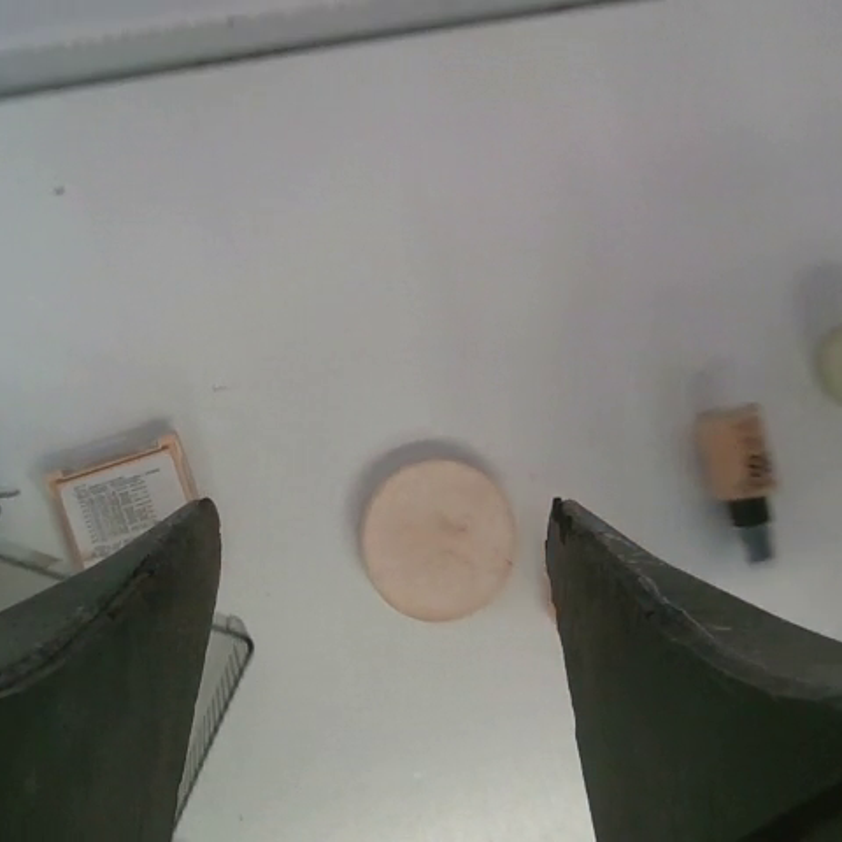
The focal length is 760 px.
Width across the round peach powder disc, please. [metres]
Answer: Just about 0.086 m.
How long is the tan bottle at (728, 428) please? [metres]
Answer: About 0.092 m.
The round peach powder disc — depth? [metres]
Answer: The round peach powder disc sits about 0.416 m away.
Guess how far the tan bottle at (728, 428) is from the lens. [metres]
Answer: 0.433 m.
